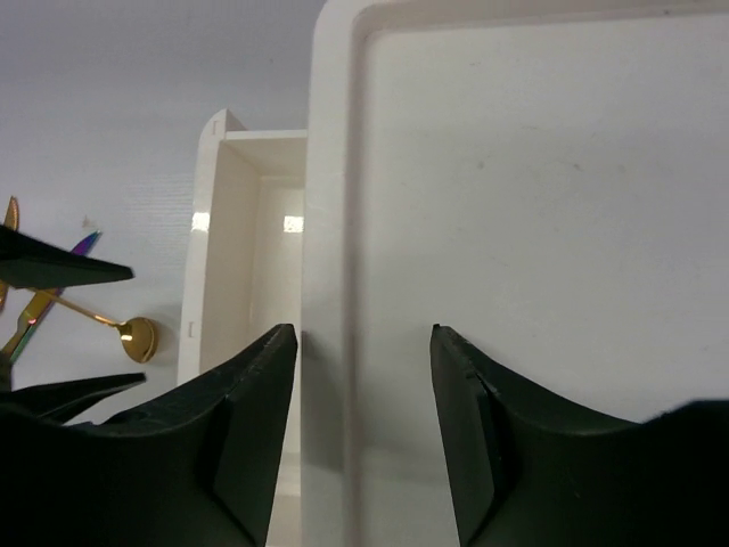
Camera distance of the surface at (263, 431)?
0.103 meters

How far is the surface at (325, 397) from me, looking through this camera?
0.142 meters

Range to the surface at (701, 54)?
0.146 meters

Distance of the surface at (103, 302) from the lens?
0.430 meters

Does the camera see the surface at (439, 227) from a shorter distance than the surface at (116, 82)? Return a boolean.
True

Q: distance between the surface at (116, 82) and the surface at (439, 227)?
0.446 meters

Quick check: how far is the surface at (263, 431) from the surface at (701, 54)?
0.178 meters

